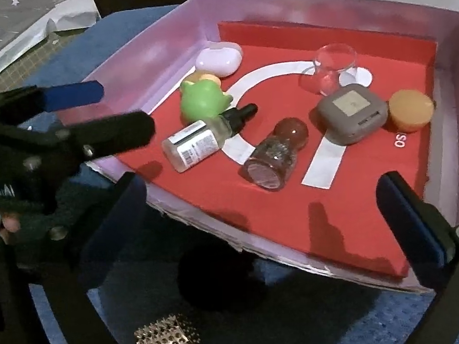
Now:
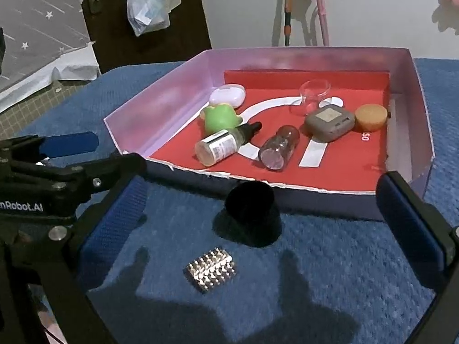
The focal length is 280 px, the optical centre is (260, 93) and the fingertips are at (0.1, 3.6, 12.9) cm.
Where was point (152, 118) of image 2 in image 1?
[131, 82]
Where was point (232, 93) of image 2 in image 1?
[225, 55]
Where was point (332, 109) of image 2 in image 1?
[356, 93]
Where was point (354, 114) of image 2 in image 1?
[387, 105]
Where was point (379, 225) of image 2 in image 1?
[399, 298]
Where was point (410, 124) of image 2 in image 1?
out of view
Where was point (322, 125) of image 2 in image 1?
[341, 121]
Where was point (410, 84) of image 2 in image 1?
out of view
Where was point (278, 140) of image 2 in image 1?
[274, 148]
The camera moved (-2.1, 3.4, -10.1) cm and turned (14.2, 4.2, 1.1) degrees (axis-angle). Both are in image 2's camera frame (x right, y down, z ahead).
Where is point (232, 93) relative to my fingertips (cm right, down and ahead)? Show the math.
Match in image 1: (225, 55)
Lens distortion: small
Without the rotation = (225, 55) rotated by (-14.2, -4.2, -1.1) degrees = (204, 126)
Shift in y = 126 − 93 = 33 px
Pixels from centre = 126 − 93 = 33 px
Depth = (focal length × move down − pixels from centre × move ahead) ÷ shift = (280 × 3.4 − 33 × (-10.1)) ÷ 33 = (952 − (-333.3)) ÷ 33 = 1285.3 ÷ 33 = 38.9 cm
Right of the camera = (x − centre x) × depth ÷ focal length = (232 − 260) × 38.9 ÷ 280 = -3.9 cm
Down from the camera = (y − centre y) × depth ÷ focal length = (93 − 93) × 38.9 ÷ 280 = 0.0 cm
From the fingertips = (right, down, depth) − fingertips = (-3.9, 0.0, 38.9) − (0.1, 3.6, 12.9) = (-4.0, -3.6, 26.0) cm
Would closing now pinch that exact spot? no
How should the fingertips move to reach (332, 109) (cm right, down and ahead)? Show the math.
Match in image 1: (356, 93)
Lens distortion: small
Without the rotation = (356, 93) rotated by (-14.2, -4.2, -1.1) degrees = (337, 161)
Shift in y = 161 − 109 = 52 px
Pixels from centre = 161 − 93 = 68 px
Depth = (focal length × move down − pixels from centre × move ahead) ÷ shift = (280 × 3.4 − 68 × (-10.1)) ÷ 52 = (952 − (-686.8)) ÷ 52 = 1638.8 ÷ 52 = 31.5 cm
Right of the camera = (x − centre x) × depth ÷ focal length = (332 − 260) × 31.5 ÷ 280 = 8.1 cm
Down from the camera = (y − centre y) × depth ÷ focal length = (109 − 93) × 31.5 ÷ 280 = 1.8 cm
From the fingertips = (right, down, depth) − fingertips = (8.1, 1.8, 31.5) − (0.1, 3.6, 12.9) = (8.0, -1.8, 18.6) cm
Would closing now pinch that exact spot? no
